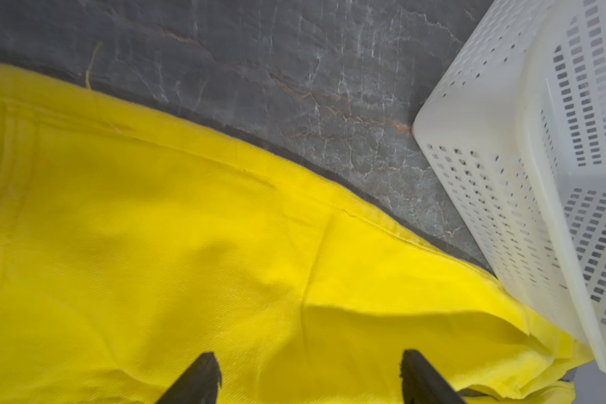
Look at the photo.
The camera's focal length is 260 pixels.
Operator: Compute the left/right, up/down and forward/back components of the move to the yellow cloth at (131,243), in the hand frame. Give it in inches. Answer in JSON. Count left and down and forward as positive.
Robot: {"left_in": 3.6, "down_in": -0.5, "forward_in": 2.3}
